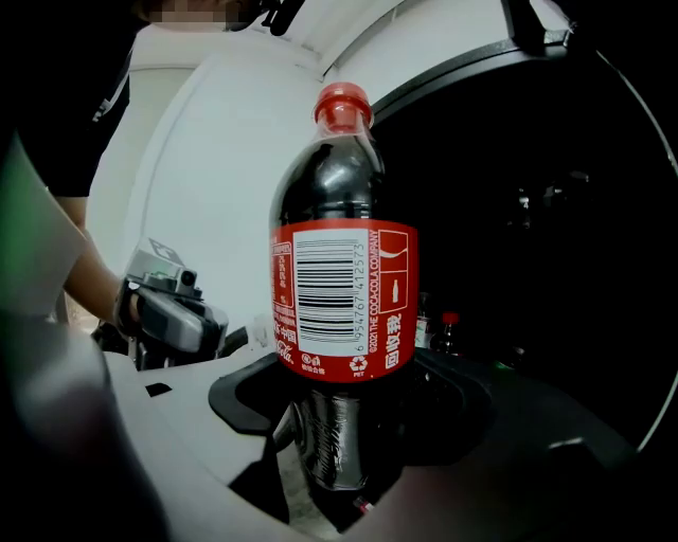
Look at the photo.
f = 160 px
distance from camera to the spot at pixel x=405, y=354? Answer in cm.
Close to 6.6 cm.
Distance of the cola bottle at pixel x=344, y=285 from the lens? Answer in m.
Maybe 0.055 m.
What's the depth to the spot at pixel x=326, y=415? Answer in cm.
I'd say 6.1 cm.
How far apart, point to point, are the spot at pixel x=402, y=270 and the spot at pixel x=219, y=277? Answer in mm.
Roughly 858 mm in a straight line.
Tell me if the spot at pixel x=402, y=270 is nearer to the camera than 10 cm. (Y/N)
Y.
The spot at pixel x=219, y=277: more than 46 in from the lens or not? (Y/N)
N.
